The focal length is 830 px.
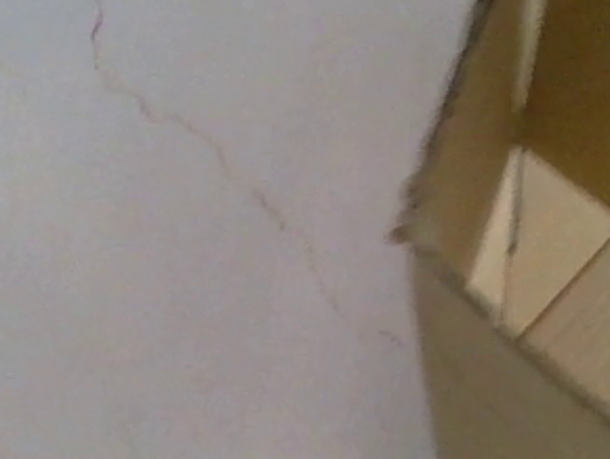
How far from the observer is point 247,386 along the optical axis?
25.3 cm

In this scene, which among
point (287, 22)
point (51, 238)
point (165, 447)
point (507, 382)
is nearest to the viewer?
point (507, 382)

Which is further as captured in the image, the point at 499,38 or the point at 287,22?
the point at 287,22

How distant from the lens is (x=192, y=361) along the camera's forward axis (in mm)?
258

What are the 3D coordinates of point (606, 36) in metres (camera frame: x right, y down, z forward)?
(0.044, -0.028, 0.123)

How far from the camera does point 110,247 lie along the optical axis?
0.913ft

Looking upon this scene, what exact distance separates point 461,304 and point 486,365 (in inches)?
0.52

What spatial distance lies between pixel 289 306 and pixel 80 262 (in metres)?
0.07

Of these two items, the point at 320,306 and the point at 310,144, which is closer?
the point at 320,306

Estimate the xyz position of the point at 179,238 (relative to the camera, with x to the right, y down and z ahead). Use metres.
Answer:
(-0.041, 0.004, 0.277)

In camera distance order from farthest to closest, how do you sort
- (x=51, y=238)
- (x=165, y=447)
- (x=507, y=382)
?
(x=51, y=238) → (x=165, y=447) → (x=507, y=382)

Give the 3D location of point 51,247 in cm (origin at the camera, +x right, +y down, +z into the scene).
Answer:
(-8.5, 0.6, 28.0)

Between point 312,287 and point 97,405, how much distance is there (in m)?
0.08

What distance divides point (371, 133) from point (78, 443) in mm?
140

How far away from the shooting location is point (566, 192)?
272mm

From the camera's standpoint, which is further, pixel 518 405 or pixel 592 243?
pixel 592 243

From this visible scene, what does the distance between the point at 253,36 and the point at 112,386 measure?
136mm

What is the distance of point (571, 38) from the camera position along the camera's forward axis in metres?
0.13

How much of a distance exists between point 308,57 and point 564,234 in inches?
4.33

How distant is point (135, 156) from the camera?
0.960 feet

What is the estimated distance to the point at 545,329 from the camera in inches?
9.89

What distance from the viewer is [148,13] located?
0.32 meters

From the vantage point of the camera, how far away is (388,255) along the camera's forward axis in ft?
0.88
